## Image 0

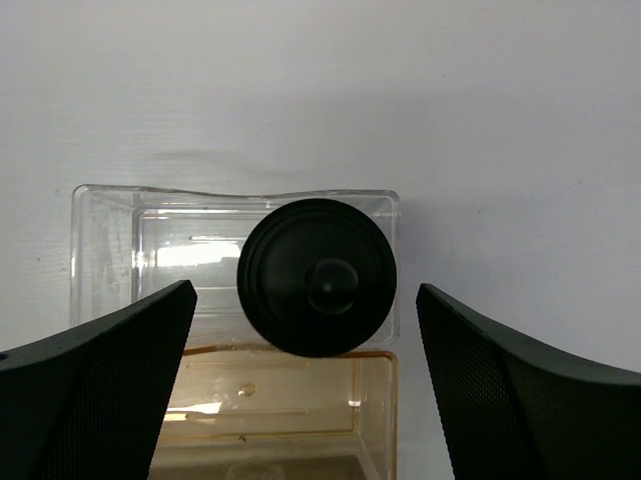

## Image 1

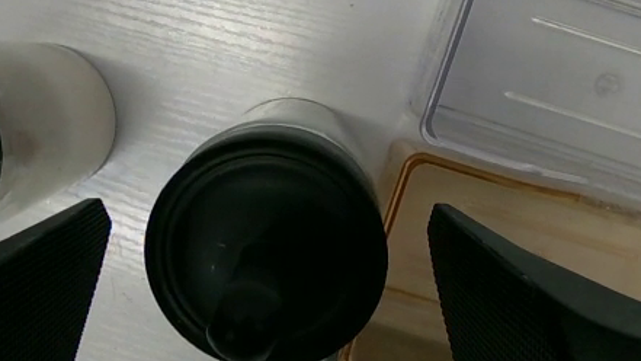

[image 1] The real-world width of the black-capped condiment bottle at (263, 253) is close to 6 cm.
